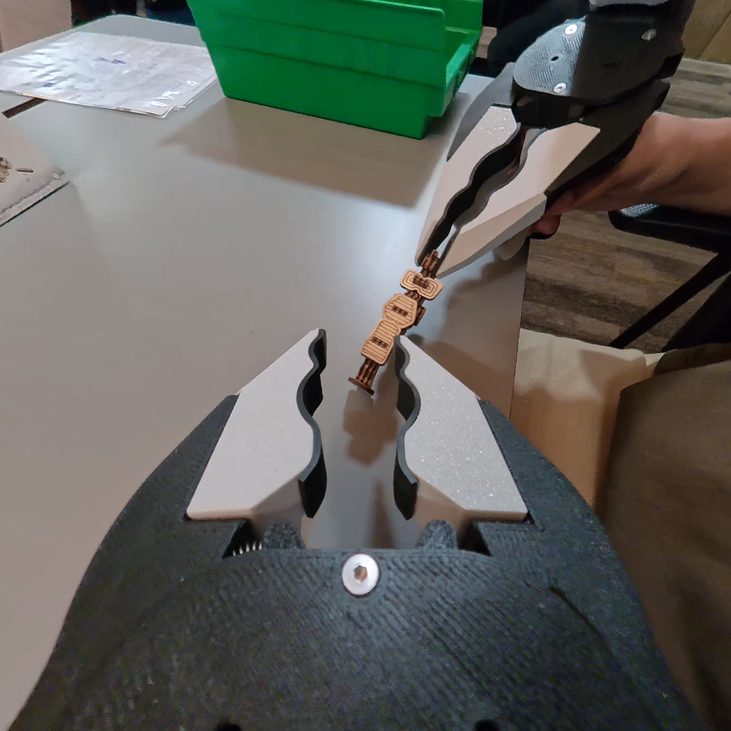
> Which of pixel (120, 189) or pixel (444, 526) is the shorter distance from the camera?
pixel (444, 526)
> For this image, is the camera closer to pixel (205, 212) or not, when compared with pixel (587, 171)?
no
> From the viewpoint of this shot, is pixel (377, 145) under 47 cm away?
yes
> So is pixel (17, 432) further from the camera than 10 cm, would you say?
yes
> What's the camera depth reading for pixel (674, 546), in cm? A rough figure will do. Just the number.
16
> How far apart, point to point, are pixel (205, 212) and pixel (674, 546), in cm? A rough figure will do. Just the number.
40
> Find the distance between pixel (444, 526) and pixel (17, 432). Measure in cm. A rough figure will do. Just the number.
24
